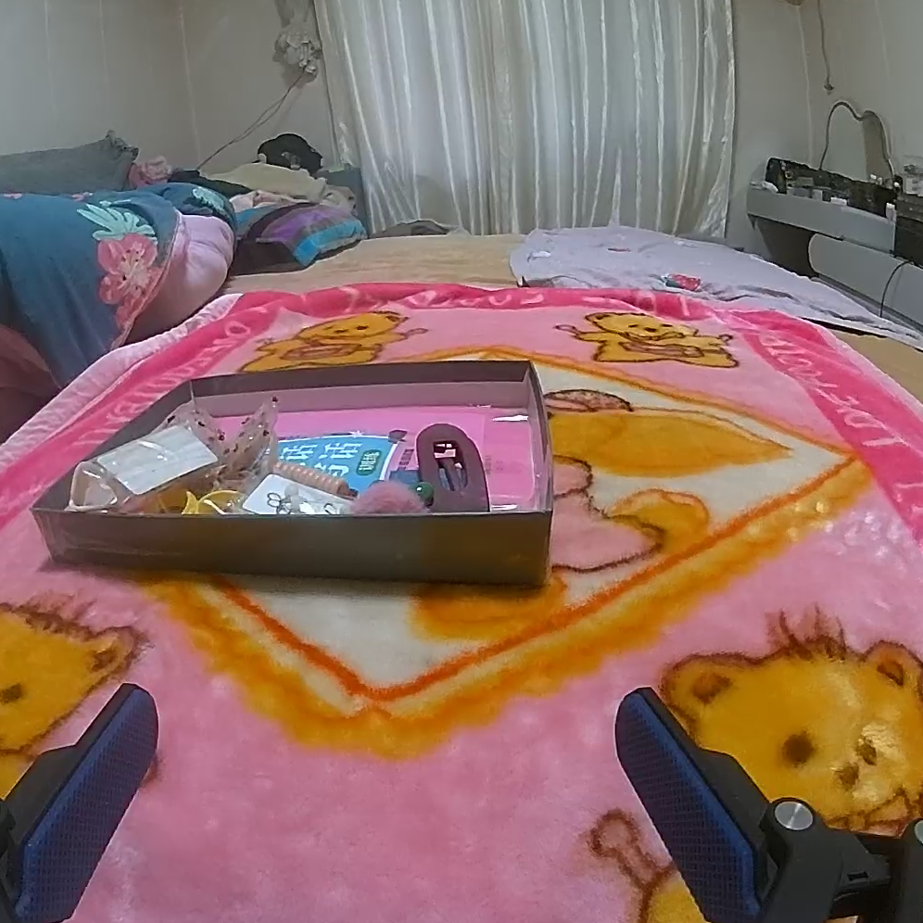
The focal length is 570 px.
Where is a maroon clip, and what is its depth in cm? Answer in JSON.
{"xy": [449, 464], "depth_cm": 29.8}
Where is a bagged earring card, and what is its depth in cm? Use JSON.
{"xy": [218, 464], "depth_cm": 34.9}
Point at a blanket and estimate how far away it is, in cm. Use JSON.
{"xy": [388, 878], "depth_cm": 15.3}
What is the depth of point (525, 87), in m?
2.01
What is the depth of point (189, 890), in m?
0.15
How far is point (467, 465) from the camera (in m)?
0.29
